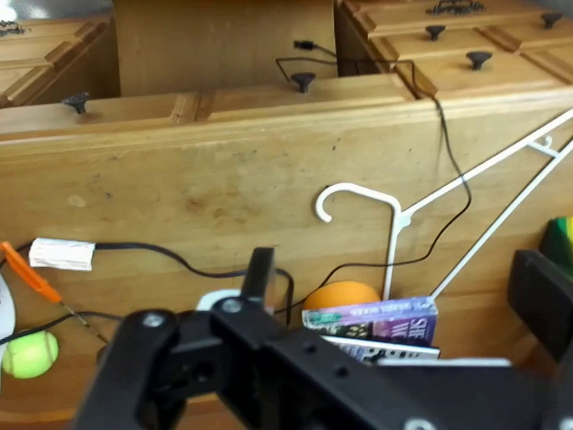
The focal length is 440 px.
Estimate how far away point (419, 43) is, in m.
0.659
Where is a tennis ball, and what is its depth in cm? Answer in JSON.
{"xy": [30, 356], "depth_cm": 56.4}
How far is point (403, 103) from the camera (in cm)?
47.3
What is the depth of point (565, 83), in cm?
48.0
